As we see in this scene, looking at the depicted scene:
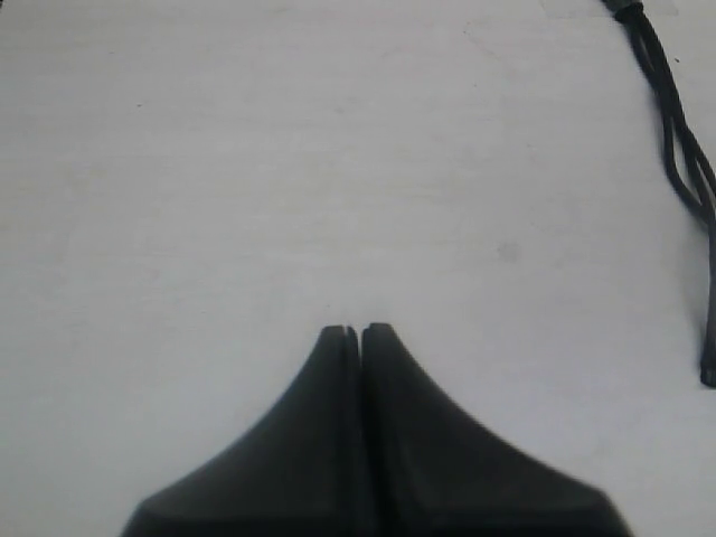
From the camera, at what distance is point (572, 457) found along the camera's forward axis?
1.084ft

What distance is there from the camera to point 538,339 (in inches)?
14.40

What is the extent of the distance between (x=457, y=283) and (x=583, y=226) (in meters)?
0.11

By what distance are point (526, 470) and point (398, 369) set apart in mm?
33

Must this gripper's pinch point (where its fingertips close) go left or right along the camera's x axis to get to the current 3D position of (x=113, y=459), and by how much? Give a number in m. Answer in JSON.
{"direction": "left", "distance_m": 0.136}

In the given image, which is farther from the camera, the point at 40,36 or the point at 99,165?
the point at 40,36

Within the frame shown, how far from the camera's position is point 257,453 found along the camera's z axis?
0.07 metres

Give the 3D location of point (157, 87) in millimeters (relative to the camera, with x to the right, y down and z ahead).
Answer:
(-160, -125, 445)

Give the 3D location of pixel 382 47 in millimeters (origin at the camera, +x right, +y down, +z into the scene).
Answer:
(23, -174, 491)

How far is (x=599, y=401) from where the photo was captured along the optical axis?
13.74 inches

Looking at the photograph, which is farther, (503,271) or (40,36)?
(40,36)

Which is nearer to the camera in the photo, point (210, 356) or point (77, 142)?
point (210, 356)

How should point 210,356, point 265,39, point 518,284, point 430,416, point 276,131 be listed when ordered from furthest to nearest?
point 265,39 → point 276,131 → point 518,284 → point 210,356 → point 430,416

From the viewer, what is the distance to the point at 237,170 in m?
0.41

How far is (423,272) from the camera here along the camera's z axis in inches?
15.09

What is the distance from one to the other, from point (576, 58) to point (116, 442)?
1.565ft

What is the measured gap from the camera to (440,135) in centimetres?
44.6

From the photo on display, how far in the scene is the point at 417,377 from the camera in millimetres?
92

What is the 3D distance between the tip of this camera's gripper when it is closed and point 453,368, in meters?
0.24

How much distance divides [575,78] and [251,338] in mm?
361

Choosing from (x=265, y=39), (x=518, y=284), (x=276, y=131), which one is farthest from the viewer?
(x=265, y=39)

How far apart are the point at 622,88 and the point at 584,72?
0.117 feet

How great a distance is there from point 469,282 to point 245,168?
185 mm

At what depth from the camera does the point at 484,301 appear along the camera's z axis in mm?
376

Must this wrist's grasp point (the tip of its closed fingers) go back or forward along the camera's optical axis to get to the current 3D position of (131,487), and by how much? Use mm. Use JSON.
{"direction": "forward", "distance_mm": 182}

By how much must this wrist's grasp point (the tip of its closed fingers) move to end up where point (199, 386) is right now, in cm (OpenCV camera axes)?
(-9.5, 5.4, 21.2)

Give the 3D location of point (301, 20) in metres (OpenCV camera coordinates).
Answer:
(-0.049, -0.201, 0.500)
